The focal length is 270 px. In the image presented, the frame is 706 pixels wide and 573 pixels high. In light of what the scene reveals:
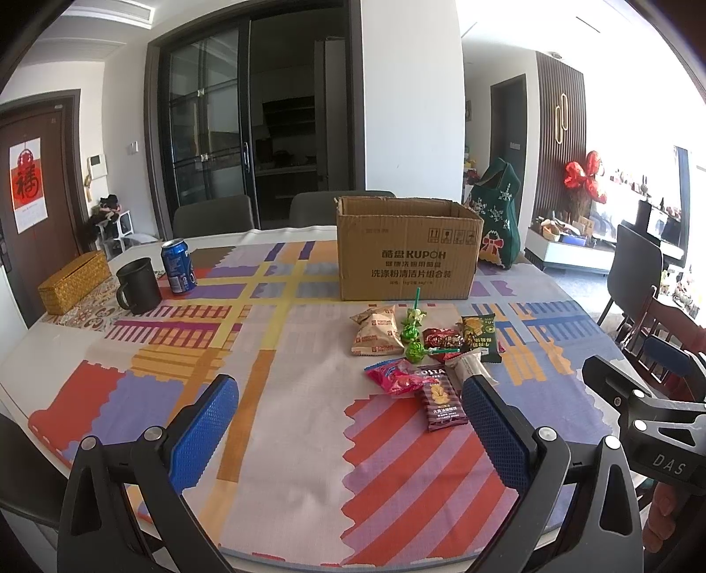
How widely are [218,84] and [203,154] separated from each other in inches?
20.51

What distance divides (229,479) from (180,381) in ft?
0.539

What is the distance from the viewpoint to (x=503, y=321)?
39.6cm

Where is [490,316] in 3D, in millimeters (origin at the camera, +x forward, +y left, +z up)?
(358, -206, -24)

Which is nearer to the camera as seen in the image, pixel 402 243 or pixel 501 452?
pixel 501 452

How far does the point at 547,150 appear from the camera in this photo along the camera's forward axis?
1.788 m

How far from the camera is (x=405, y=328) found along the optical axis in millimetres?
359

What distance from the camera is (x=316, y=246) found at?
69.8 cm

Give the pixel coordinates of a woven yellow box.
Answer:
(72, 283)

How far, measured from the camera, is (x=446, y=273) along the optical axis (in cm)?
42.5

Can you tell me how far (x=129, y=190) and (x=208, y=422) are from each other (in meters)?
2.326

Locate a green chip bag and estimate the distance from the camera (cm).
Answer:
(478, 337), 33.0 cm

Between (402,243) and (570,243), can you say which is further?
(570,243)

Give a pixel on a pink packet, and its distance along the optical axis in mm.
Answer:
(393, 377), 274 mm

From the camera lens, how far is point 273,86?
2.703 m

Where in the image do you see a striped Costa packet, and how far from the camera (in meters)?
[442,403], 0.261 meters

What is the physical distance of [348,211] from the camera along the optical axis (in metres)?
0.510

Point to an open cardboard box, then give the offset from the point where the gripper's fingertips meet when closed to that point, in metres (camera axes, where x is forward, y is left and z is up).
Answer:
[405,251], offset (0.274, -0.086, 0.109)

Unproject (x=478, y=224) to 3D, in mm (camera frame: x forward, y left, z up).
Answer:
(376, -200, 117)

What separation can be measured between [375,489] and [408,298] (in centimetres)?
31.9

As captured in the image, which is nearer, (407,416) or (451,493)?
(451,493)

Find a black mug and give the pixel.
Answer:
(137, 286)

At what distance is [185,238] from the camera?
37.17 inches
